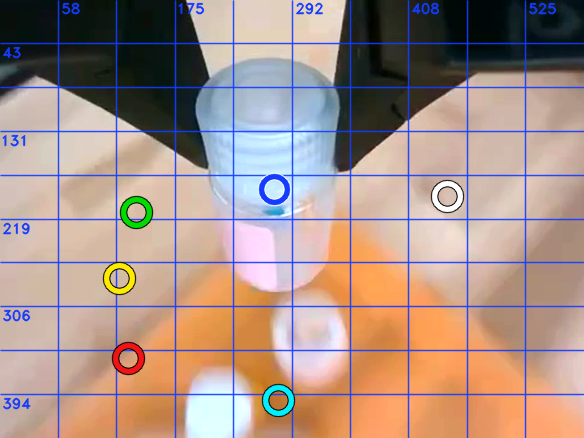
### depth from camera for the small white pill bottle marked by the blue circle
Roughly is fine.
9 cm

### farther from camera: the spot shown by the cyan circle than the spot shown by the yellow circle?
no

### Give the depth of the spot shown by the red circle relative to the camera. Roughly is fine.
25 cm

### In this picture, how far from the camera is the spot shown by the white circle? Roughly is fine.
26 cm

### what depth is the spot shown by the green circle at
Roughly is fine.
29 cm

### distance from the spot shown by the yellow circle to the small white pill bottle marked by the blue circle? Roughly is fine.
22 cm

